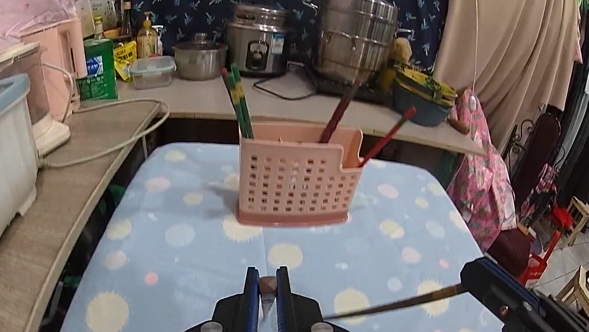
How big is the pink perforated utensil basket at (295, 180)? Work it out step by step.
True span: about 15.8 cm
Edges: (297, 226), (302, 123)
Span in the image = sqrt((302 - 297)^2 + (226 - 123)^2) = 103 px
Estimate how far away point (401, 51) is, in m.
0.857
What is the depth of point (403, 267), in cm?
39.0
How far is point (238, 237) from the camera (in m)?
0.412
